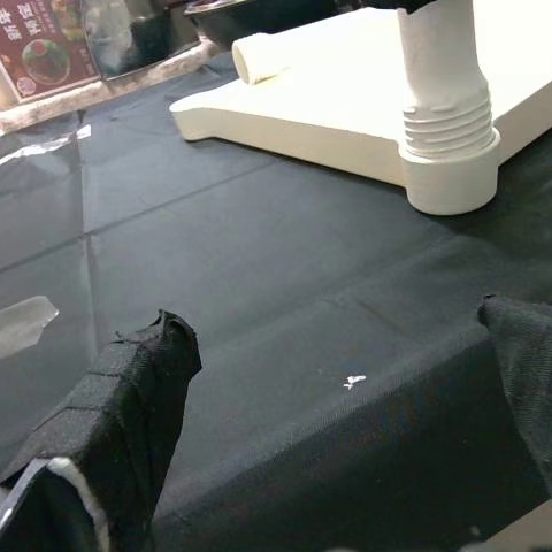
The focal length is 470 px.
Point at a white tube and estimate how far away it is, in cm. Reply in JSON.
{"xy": [447, 148], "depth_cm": 24.3}
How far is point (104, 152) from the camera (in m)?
0.540
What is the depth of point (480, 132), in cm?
23.9
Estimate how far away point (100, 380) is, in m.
0.070
